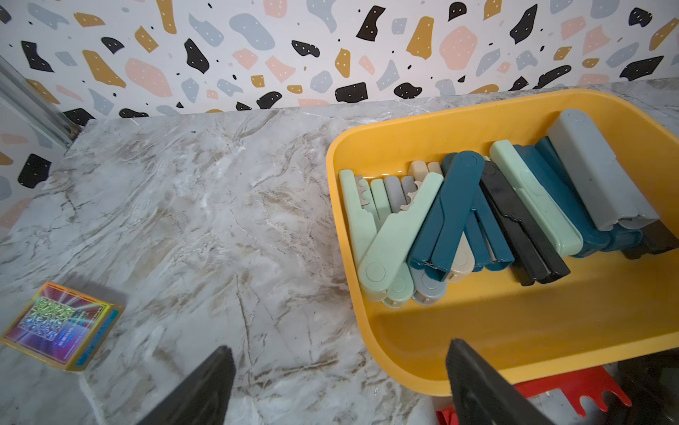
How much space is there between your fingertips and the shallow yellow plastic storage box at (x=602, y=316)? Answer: 28.7cm.
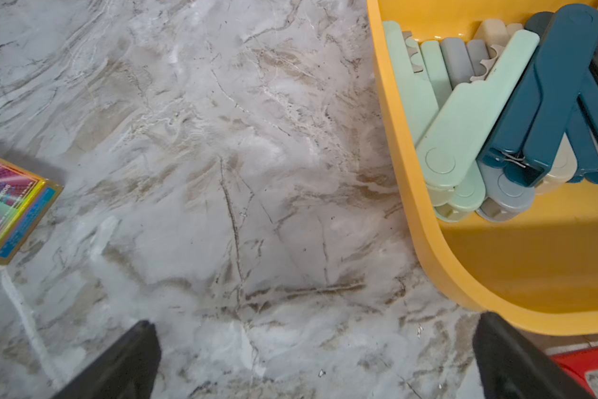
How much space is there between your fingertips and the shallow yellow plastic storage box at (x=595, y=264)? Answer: 21.7cm.
